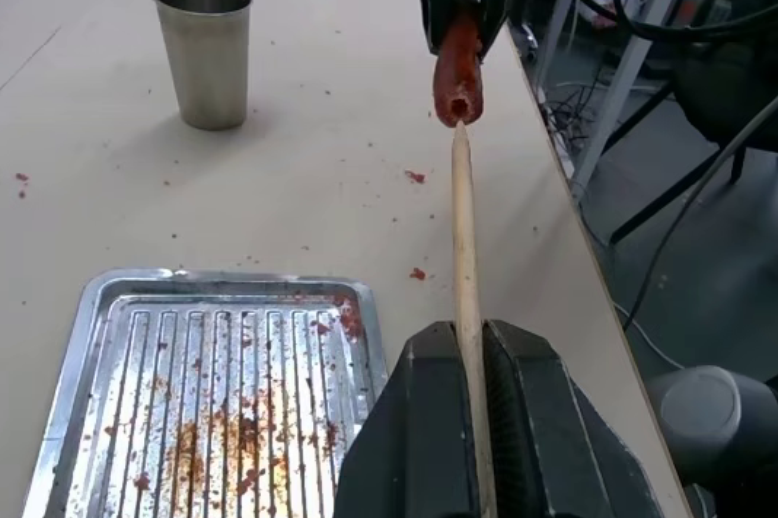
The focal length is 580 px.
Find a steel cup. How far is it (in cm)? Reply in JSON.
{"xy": [206, 50], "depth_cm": 36.1}
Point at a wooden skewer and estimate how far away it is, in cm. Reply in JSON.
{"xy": [465, 285], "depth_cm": 10.3}
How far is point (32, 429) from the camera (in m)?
0.23
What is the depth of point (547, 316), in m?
0.31
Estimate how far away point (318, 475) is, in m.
0.23
